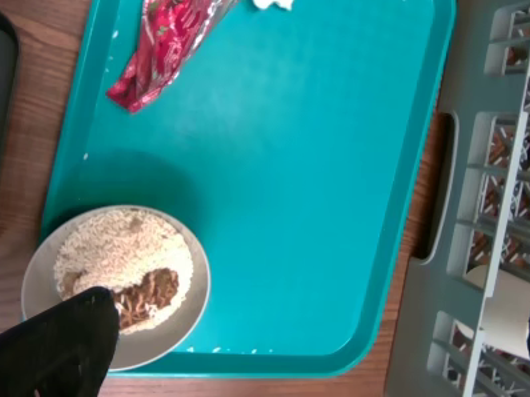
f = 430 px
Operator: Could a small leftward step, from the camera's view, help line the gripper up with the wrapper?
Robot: yes
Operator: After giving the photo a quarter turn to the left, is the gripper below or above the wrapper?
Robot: above
